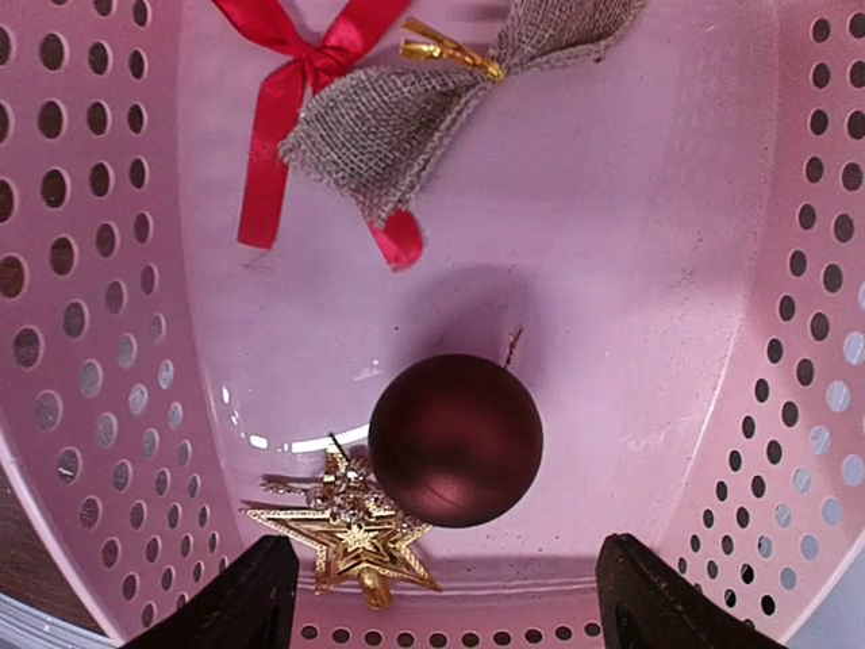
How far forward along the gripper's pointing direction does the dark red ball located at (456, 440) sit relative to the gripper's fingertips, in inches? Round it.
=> 1 inch
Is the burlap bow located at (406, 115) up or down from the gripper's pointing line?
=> up
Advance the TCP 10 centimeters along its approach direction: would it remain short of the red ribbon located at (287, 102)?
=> no
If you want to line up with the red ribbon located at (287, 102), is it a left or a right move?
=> left
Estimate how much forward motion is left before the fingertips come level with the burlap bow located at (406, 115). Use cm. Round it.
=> 6 centimeters
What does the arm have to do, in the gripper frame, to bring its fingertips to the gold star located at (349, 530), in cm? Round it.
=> left by 4 centimeters / down by 5 centimeters / forward by 5 centimeters
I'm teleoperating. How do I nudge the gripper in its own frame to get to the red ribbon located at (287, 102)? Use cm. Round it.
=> left by 4 centimeters / up by 10 centimeters / forward by 6 centimeters
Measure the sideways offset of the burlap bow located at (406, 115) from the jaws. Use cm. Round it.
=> left by 1 centimeter
